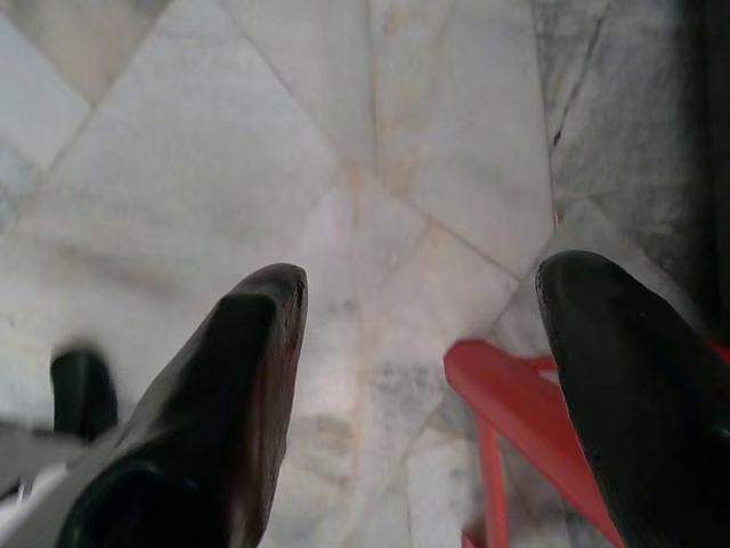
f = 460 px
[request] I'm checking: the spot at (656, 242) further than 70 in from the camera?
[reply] No
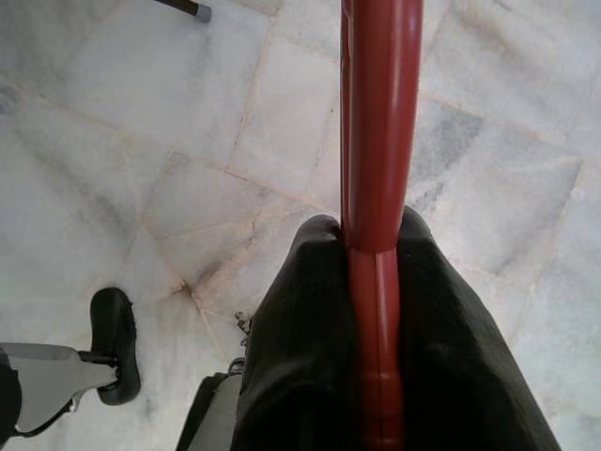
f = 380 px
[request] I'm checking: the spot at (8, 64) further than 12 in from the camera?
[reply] Yes
